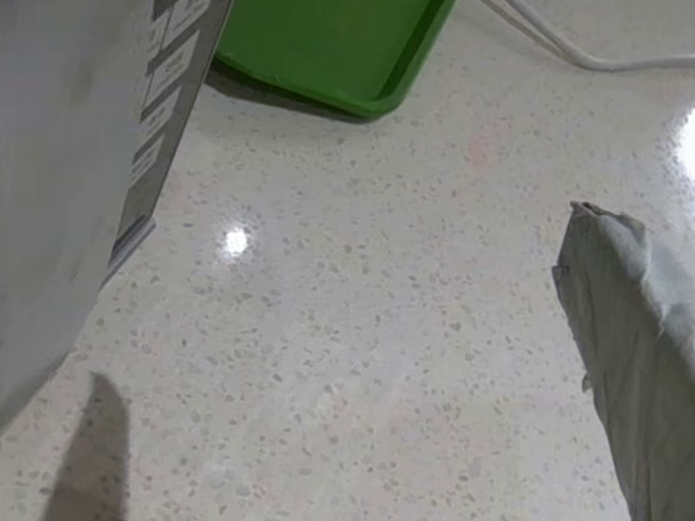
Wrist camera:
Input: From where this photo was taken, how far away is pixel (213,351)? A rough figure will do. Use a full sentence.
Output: The distance from the camera to pixel (213,351) comes out to 0.29 metres.
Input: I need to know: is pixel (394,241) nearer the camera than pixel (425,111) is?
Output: Yep
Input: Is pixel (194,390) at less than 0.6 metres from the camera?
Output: Yep
